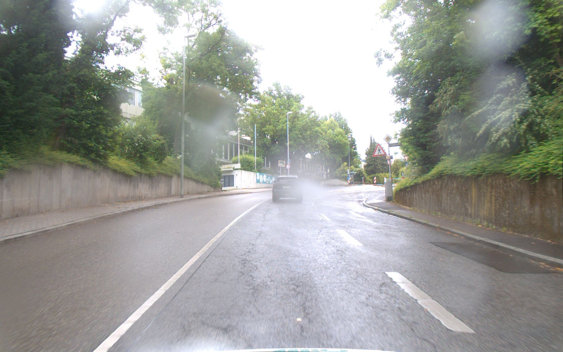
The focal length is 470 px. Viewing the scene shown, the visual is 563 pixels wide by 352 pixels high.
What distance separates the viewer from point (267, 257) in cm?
903

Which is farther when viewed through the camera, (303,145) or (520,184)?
(303,145)

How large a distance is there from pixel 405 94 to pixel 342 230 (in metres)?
11.2

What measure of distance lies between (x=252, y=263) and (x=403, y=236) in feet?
17.9

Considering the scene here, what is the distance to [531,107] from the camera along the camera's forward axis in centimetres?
1178

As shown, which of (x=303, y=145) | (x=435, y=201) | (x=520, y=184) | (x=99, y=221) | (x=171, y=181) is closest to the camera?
(x=520, y=184)

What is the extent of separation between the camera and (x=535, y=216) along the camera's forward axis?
11.6 m

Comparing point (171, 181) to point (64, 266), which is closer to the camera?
point (64, 266)

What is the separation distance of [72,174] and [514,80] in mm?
15976

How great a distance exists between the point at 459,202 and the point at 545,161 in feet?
17.8

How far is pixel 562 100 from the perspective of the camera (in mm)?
10762

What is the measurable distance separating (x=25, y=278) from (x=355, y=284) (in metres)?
4.94

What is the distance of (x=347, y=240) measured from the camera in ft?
37.6

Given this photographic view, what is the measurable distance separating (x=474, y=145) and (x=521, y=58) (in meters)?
4.33

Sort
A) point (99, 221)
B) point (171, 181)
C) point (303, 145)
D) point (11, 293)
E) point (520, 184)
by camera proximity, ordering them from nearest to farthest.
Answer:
point (11, 293) < point (520, 184) < point (99, 221) < point (171, 181) < point (303, 145)

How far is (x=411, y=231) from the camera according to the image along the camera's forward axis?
13.4m

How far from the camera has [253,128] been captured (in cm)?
7418

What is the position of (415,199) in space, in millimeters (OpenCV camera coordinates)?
(6003, 1180, 22012)

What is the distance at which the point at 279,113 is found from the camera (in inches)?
2841

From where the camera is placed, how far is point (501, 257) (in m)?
9.28

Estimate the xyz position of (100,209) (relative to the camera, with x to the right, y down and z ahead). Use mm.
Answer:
(-7238, 1369, 18482)

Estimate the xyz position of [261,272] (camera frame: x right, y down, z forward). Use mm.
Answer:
(-395, 1519, 7591)

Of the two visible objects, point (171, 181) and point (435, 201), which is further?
point (171, 181)
